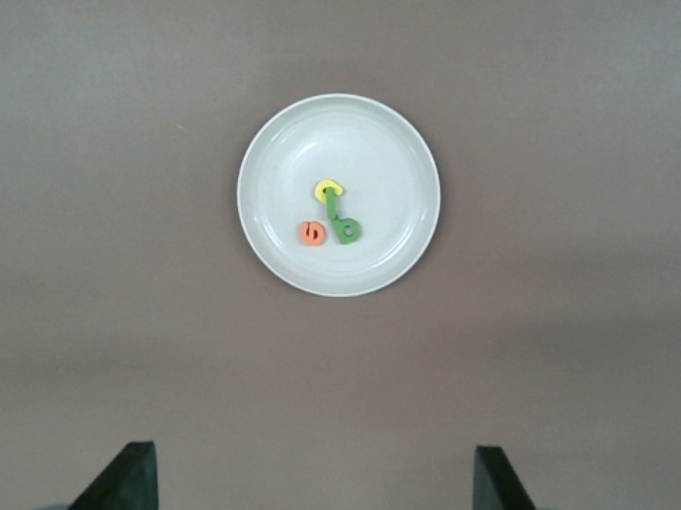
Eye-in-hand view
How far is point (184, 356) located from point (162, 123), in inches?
They're about 9.8in apart.
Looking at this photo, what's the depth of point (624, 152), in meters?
Its depth is about 0.529m.
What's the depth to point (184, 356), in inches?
I'd estimate 23.5in.
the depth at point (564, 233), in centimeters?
54.8cm.
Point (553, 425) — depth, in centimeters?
It's 59.2cm away.
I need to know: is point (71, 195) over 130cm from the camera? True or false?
false
